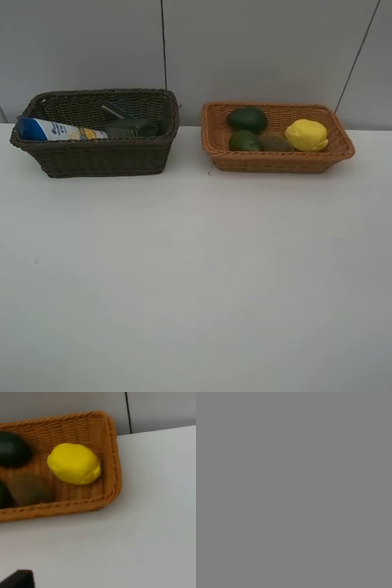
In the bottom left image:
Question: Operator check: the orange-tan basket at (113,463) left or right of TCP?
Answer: left

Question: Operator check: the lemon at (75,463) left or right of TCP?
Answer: left

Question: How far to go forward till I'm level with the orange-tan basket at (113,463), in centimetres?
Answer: 33.8 centimetres

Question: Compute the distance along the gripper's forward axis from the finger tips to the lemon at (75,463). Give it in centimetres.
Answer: 33.6 centimetres

